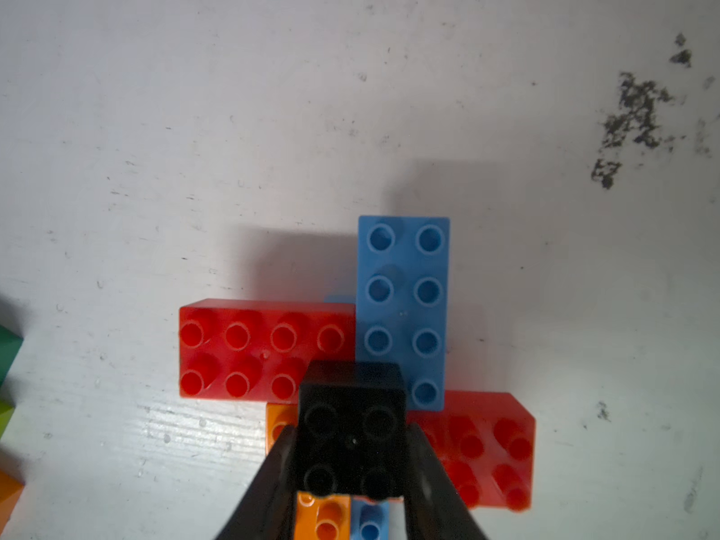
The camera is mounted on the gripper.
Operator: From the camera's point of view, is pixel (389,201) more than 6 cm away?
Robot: yes
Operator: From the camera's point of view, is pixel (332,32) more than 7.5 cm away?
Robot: yes
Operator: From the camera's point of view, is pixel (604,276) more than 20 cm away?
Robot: no
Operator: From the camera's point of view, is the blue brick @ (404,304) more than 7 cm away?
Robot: yes
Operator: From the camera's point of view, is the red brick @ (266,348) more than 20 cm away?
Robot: no
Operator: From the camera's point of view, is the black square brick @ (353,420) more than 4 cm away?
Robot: yes
